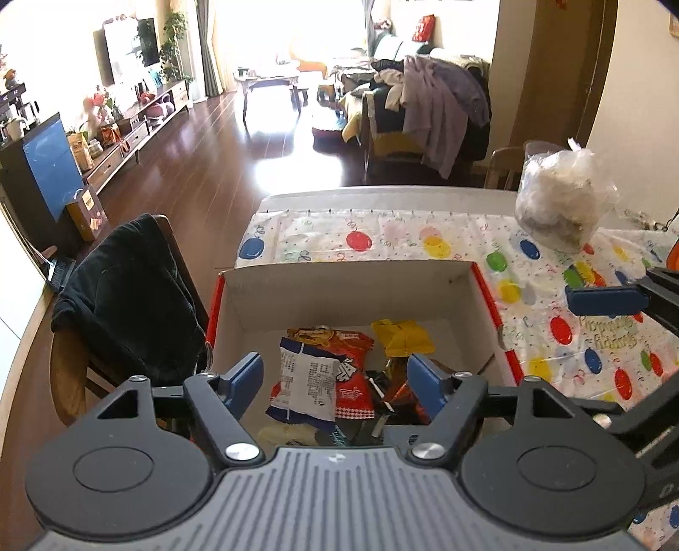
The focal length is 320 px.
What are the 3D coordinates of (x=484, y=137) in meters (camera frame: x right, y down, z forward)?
(0.997, -0.974, 1.802)

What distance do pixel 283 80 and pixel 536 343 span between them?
10.889ft

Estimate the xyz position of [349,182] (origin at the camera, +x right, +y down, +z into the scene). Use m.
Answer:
(0.089, -0.677, 2.071)

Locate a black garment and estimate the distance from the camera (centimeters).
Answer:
(127, 297), 47.2 centimeters

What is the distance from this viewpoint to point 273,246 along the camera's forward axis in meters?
0.502

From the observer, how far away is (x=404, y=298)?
0.365 m

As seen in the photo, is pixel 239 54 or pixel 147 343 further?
pixel 239 54

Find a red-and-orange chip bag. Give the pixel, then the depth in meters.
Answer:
(351, 355), 0.326 meters

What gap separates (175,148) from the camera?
2.624 metres

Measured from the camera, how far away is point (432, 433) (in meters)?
0.066

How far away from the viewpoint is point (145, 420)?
6.4 cm

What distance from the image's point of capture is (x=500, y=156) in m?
0.784

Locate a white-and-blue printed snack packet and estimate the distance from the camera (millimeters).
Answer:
(308,382), 281 millimeters

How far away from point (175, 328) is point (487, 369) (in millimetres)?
560

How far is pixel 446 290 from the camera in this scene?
0.359 metres

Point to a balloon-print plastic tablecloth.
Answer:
(382,237)

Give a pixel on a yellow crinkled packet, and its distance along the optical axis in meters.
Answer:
(401, 337), 0.319 meters

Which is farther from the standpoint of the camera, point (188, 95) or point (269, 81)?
point (188, 95)

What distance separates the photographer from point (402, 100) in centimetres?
159.8

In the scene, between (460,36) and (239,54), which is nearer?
(460,36)

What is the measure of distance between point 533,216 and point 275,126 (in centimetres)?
289.7

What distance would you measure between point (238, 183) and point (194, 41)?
9.698 feet
